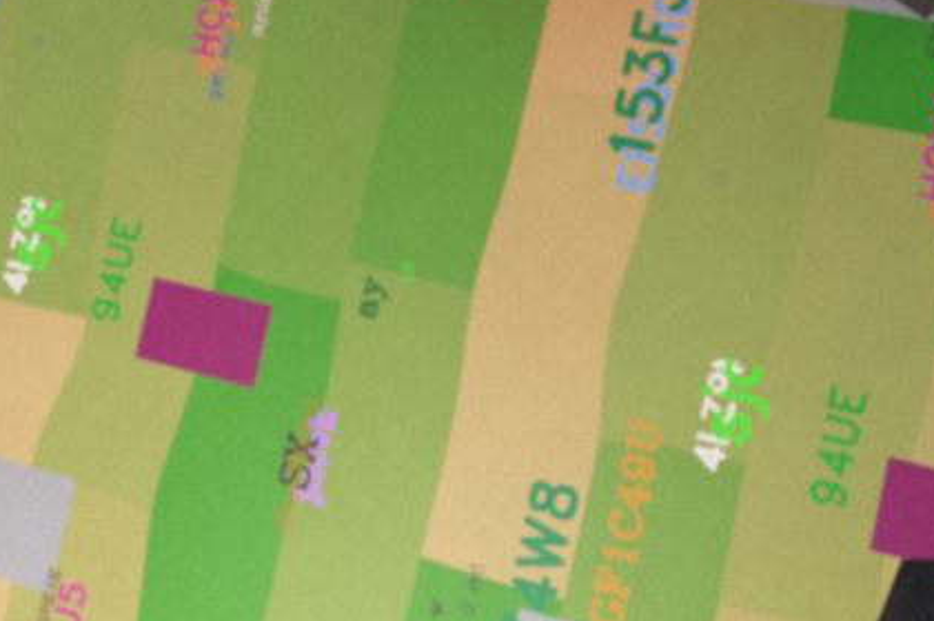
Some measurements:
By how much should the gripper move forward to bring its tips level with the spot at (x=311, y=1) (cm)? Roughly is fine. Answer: around 26 centimeters
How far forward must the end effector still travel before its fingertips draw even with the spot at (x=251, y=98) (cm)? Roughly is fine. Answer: around 24 centimeters
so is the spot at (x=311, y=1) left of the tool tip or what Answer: yes
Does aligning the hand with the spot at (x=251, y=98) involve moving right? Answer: no
